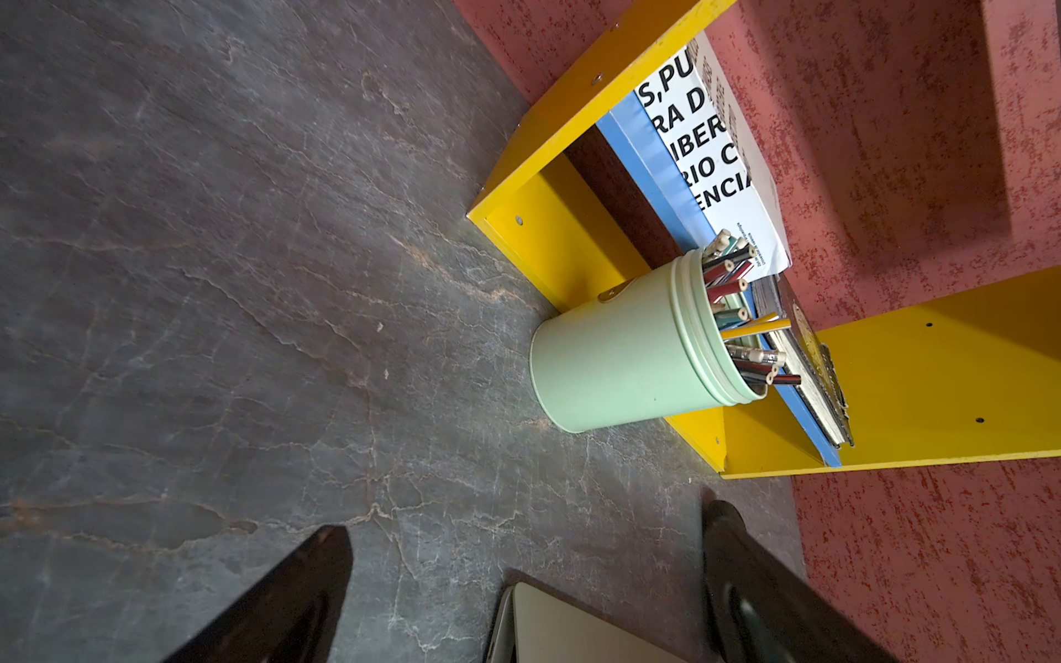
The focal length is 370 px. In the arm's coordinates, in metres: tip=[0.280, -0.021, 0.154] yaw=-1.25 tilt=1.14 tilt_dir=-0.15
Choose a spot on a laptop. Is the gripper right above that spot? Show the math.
Laptop: at (573, 625)
Spot straight below the gripper: (323, 537)
Gap right in the image ≈ 0.181 m
Gap up in the image ≈ -0.054 m
Image right, in the arm's axes = (cos(yaw), sin(yaw)) = (cos(-1.25), sin(-1.25)) = (0.315, -0.949)
Image up, in the arm's axes = (-sin(yaw), cos(yaw)) = (0.949, 0.315)
Move = gap right × image right + gap up × image up = 0.181 × (0.315, -0.949) + (-0.054) × (0.949, 0.315) = (0.006, -0.189) m
Target = tip + move = (0.280, -0.021) + (0.006, -0.189) = (0.286, -0.210) m
Length of the move = √(0.006² + (-0.189)²) = 0.189 m
Lined up (within 0.02 m)? 0.189 ≥ 0.02, so no
